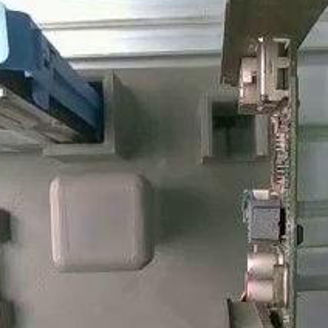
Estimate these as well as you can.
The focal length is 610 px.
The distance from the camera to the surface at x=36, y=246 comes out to 32.4 centimetres.
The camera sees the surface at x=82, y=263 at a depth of 18.2 centimetres.
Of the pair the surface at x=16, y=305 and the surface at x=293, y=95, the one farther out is the surface at x=16, y=305.
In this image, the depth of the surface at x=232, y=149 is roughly 30.4 centimetres.
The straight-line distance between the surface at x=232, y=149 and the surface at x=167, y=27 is 7.7 centimetres.
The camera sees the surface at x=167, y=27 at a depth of 33.4 centimetres.
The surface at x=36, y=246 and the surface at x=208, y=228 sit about 9.0 centimetres from each other.
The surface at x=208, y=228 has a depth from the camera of 31.9 centimetres.
